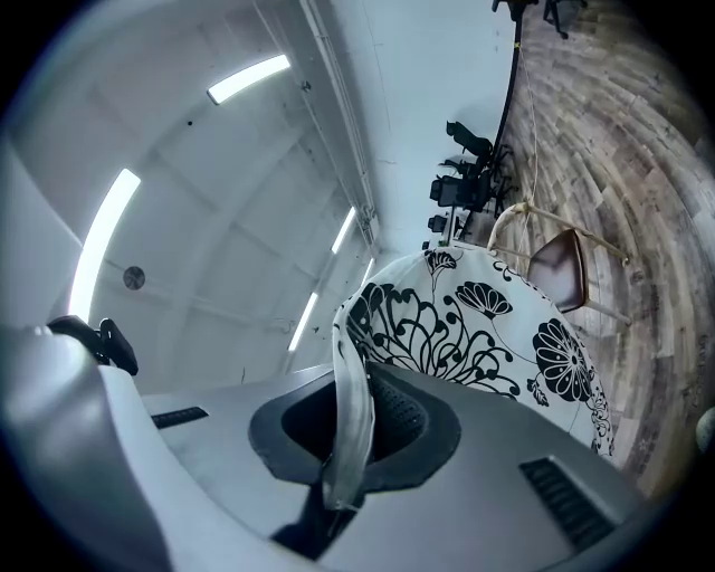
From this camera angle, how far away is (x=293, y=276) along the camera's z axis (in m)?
3.797

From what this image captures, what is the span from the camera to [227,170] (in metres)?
1.899

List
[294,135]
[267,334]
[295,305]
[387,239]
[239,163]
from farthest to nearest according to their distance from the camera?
[387,239], [295,305], [267,334], [294,135], [239,163]

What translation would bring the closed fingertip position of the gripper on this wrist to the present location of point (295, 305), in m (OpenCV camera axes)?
(-1.604, 0.610, 3.982)

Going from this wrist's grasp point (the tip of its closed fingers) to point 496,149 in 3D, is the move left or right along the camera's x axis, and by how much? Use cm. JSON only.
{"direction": "right", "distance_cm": 233.6}

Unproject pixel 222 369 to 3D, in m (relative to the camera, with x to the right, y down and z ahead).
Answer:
(-2.637, 1.741, 2.518)

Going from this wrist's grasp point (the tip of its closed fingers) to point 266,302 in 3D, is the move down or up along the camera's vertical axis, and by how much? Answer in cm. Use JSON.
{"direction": "down", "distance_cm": 42.8}

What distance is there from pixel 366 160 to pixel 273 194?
2.406 m

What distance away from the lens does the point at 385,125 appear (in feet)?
8.671

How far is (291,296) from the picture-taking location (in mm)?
3876

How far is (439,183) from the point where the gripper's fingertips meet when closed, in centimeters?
300.8

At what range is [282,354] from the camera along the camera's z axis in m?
3.964

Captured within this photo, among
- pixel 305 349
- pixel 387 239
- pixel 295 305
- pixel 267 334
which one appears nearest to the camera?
pixel 267 334

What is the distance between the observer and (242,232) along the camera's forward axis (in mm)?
2495

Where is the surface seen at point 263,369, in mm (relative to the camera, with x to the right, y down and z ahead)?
(-2289, 2142, 3432)

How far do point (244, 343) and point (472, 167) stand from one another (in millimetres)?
5214

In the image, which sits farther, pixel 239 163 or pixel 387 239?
pixel 387 239

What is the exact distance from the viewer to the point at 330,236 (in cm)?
463.2

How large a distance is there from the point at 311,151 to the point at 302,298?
3.541m

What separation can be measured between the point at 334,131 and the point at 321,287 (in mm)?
3859

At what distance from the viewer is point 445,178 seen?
2251 mm

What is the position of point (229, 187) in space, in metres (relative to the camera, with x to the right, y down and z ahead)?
(-2.001, -1.423, 2.040)

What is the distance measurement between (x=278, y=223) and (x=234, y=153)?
151.1 cm

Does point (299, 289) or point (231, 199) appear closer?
point (231, 199)

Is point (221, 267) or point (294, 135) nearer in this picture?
point (221, 267)

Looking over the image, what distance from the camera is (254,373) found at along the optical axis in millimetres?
3208

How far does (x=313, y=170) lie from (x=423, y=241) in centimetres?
436.2
